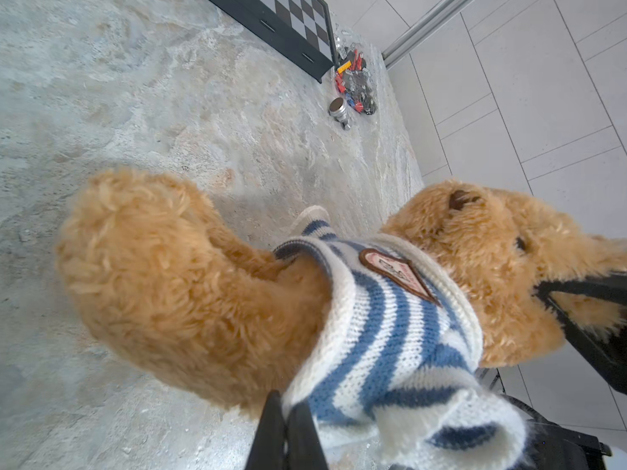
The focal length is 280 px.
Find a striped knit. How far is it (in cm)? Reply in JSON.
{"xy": [385, 379], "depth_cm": 10.2}
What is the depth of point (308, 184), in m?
0.366
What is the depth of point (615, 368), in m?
0.158
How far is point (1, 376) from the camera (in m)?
0.146
